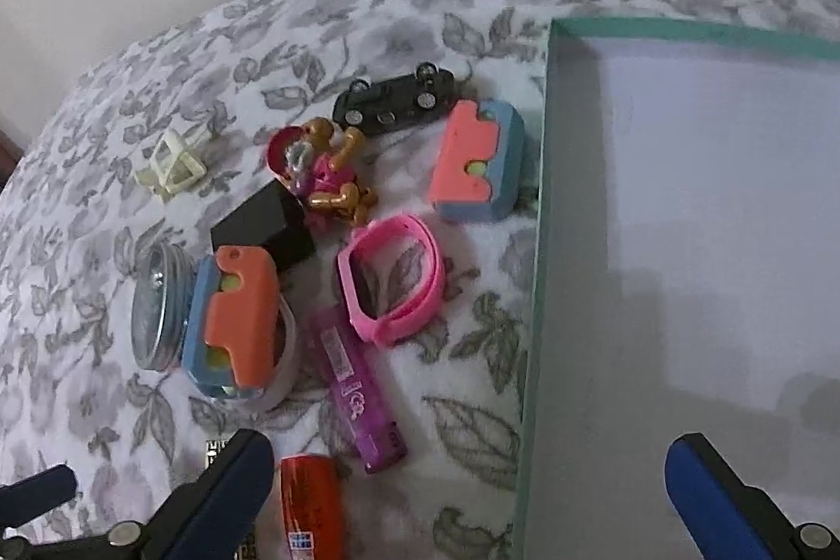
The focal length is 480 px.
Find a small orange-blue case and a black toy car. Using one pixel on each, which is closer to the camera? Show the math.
Small orange-blue case: pixel (478, 162), depth ≈ 22.6 cm
Black toy car: pixel (394, 97), depth ≈ 25.7 cm
Depths: 22.6 < 25.7
Closer: small orange-blue case
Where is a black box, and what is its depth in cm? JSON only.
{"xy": [265, 222], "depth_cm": 22.6}
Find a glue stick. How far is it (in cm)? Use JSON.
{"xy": [310, 523], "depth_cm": 16.6}
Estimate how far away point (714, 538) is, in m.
0.078
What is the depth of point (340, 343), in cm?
20.8
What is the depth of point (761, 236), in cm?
19.3
